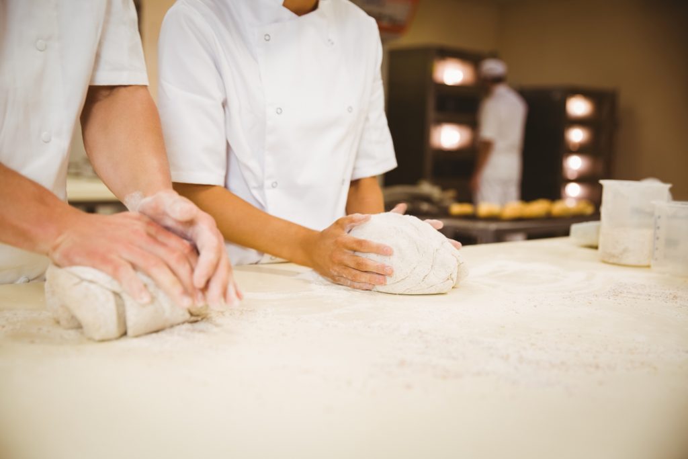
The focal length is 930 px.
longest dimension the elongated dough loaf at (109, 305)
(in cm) 21.3 centimetres
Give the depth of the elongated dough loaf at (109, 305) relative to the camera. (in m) 1.214 metres
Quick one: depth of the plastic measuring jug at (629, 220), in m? 1.781 metres
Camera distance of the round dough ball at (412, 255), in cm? 148.3 centimetres
